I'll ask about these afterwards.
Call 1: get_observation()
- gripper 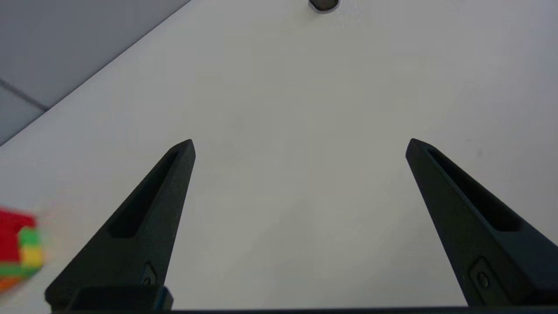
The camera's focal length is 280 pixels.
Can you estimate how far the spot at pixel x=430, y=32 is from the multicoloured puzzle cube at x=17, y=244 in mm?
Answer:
453 millimetres
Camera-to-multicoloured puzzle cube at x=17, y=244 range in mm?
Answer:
253 millimetres
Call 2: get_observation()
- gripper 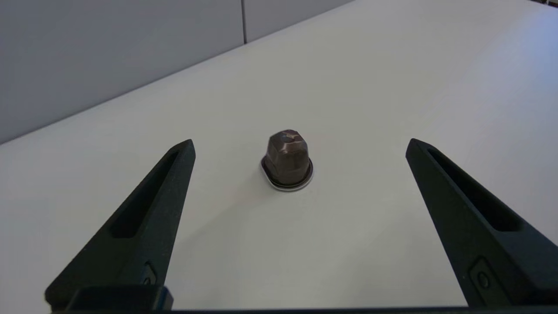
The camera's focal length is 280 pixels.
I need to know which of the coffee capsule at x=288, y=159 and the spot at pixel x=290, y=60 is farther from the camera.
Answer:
the spot at pixel x=290, y=60
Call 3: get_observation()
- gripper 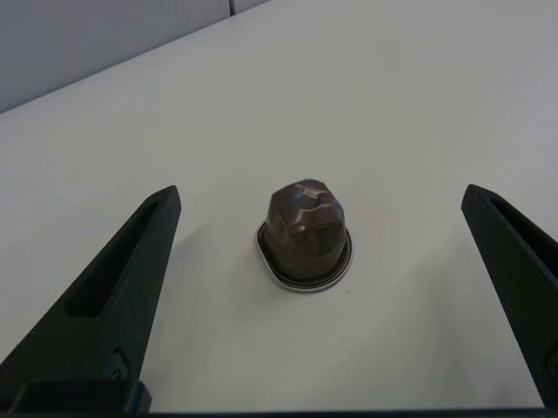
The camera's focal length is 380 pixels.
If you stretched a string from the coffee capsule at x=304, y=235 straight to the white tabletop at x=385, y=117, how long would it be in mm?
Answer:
108 millimetres
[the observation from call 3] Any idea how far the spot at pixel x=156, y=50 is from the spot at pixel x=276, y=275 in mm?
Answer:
178 millimetres
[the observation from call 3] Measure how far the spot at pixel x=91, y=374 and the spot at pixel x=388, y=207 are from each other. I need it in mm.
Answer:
127 millimetres
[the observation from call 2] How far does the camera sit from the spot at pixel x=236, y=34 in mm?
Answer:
309 millimetres
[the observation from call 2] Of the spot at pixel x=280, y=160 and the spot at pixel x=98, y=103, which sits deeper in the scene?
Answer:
the spot at pixel x=98, y=103
